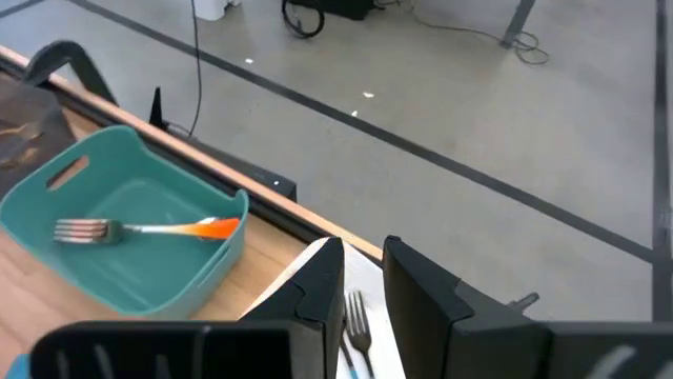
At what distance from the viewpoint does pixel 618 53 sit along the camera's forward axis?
238.5cm

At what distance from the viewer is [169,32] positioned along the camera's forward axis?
6.784ft

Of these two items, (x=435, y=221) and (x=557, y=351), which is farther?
(x=435, y=221)

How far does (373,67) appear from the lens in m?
2.007

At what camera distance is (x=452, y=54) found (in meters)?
2.172

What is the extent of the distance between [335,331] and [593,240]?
1764mm

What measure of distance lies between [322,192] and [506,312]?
1.411 metres

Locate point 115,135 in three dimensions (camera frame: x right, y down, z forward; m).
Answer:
(-0.240, -0.061, 0.371)

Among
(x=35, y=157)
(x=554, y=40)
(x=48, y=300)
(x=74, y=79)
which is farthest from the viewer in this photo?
(x=554, y=40)

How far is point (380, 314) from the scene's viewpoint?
344mm

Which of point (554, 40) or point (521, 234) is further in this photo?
point (554, 40)

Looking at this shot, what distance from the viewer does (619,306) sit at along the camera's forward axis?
1.276m

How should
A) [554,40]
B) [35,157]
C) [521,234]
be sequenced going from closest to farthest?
[35,157]
[521,234]
[554,40]

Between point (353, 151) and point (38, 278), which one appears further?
point (353, 151)

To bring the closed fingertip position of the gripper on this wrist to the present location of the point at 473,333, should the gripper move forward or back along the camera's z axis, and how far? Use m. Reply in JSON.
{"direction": "back", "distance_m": 0.054}

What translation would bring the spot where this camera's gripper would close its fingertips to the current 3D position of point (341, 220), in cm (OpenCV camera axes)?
(2.1, 10.2, 128.5)

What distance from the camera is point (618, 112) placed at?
6.541 ft

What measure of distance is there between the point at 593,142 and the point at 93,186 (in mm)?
2221

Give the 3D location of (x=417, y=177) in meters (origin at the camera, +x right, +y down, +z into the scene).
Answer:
(0.387, -0.063, 1.561)

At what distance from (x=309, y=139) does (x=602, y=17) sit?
271.7cm

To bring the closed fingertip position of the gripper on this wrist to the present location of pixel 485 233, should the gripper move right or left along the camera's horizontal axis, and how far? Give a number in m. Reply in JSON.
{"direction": "right", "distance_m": 0.624}

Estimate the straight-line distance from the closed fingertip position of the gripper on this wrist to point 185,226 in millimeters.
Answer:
294

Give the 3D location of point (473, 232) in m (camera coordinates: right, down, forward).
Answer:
(0.586, 0.171, 1.418)

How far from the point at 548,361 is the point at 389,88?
1.985 meters

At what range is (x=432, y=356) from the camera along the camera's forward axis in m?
0.071

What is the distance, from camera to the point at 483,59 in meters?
2.177

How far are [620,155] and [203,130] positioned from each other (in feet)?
7.035
